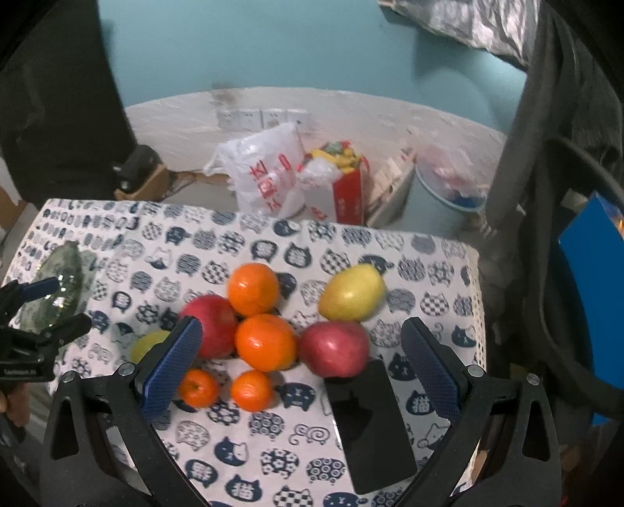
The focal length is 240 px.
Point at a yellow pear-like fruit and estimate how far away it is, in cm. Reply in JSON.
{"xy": [351, 295], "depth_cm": 24.6}
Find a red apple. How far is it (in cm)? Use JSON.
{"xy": [213, 310], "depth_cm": 23.8}
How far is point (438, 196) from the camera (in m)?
0.533
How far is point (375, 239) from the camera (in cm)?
32.8
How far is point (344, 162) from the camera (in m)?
0.654
